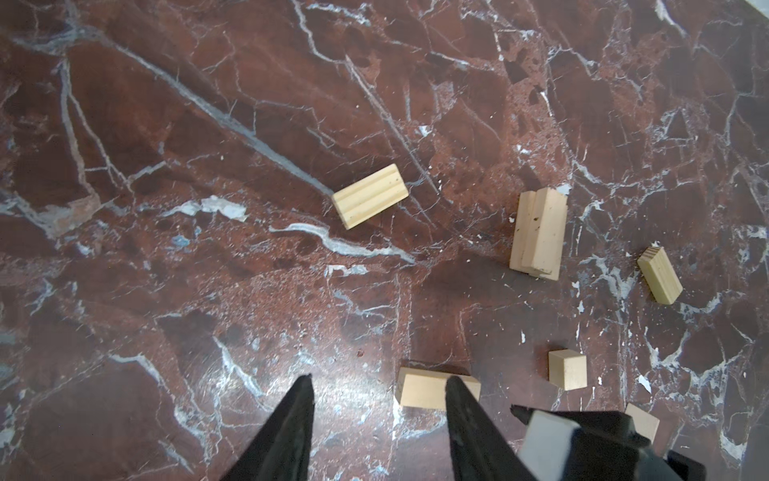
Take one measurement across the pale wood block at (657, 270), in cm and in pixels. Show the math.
Physical size ≈ 6.7 cm
Edge pixels: (647, 249), (673, 302)
Apparent size = √((673 - 647)² + (302 - 249)²) = 59 px
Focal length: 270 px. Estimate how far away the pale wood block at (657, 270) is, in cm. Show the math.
Depth = focal length × physical size / apparent size = 270 × 6.7 / 59 = 30.7 cm
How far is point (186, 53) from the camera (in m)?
0.205
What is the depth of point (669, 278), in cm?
32.5
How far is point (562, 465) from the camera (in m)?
0.102
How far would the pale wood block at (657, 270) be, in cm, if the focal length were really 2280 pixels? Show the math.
Depth = focal length × physical size / apparent size = 2280 × 6.7 / 59 = 258.9 cm
